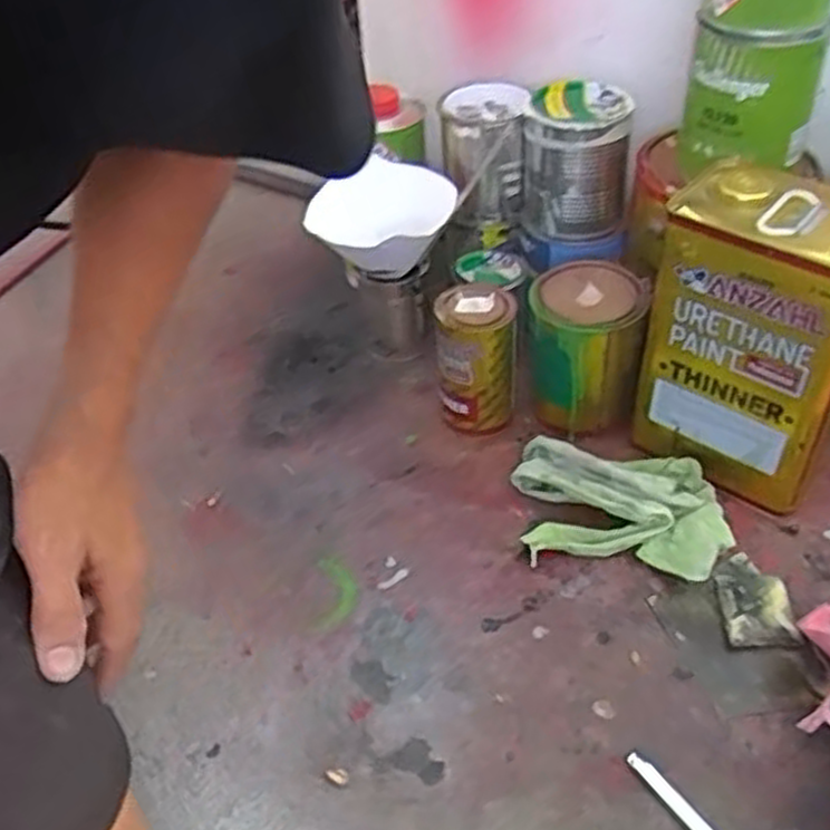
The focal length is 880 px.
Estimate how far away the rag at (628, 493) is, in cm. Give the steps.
Endpoints: (511, 484), (722, 508)
Physical size ≈ 18.1 cm
Size in pixels = √((722 − 511)² + (508 − 484)²) = 212 px
Depth = focal length × physical size / size in pixels = 880 × 18.1 / 212 = 75.1 cm
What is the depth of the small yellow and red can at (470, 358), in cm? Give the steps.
Endpoints: (475, 283), (475, 435)
Physical size ≈ 14.3 cm
Size in pixels = 435 − 283 = 152 px
Depth = focal length × physical size / size in pixels = 880 × 14.3 / 152 = 82.8 cm
